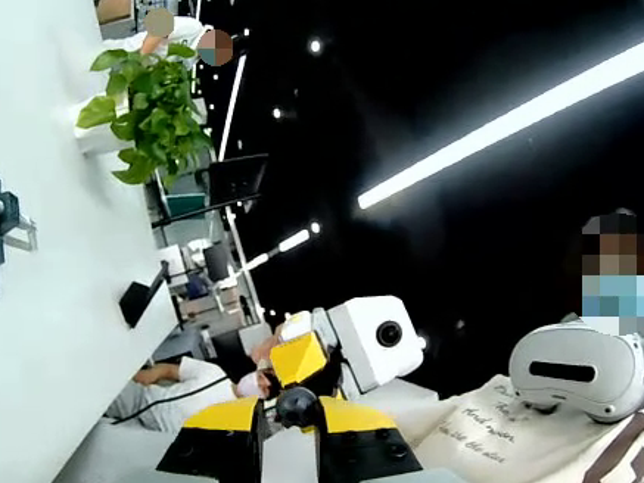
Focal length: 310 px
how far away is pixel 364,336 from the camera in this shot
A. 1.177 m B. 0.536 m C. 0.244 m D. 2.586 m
C.
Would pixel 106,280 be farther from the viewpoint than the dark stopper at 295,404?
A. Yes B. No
A.
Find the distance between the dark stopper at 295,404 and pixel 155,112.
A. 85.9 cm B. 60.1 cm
B.
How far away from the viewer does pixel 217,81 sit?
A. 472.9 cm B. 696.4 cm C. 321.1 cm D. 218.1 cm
A.
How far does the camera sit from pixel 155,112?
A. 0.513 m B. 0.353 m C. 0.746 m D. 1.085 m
A.
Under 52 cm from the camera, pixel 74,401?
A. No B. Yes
B.
